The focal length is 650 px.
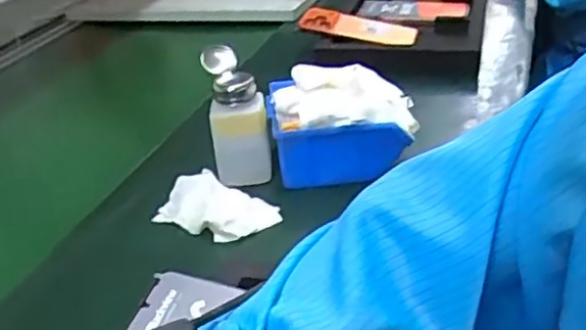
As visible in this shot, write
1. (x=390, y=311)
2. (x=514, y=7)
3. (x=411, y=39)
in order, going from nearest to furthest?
(x=390, y=311) → (x=411, y=39) → (x=514, y=7)

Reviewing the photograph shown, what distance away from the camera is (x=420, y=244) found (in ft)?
1.028

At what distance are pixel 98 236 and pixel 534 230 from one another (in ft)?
1.310

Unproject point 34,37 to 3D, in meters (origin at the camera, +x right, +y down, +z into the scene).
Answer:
(-0.428, -0.211, 1.115)

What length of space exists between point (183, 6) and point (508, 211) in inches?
38.32

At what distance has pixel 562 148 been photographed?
0.281 metres

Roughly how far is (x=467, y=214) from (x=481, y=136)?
0.042m

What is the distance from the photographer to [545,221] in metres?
0.293

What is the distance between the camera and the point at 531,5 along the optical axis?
988 mm

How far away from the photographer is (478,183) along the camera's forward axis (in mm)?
307

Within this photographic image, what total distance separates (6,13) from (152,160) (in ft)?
2.066

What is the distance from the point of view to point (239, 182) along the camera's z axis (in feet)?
2.071

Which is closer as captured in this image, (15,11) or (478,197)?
(478,197)

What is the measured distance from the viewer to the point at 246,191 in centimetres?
62.9

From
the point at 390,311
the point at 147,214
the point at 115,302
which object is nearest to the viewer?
the point at 390,311

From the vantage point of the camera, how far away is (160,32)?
1115mm

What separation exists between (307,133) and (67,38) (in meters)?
0.677

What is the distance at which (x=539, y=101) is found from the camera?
31.0 centimetres

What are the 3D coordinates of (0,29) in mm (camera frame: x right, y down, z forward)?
(-483, -224, 1116)

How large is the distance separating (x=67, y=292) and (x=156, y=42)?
682mm

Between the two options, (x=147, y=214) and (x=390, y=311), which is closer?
(x=390, y=311)

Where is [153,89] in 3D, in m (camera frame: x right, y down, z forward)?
(-0.249, -0.134, 1.189)

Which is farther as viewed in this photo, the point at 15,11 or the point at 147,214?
the point at 15,11
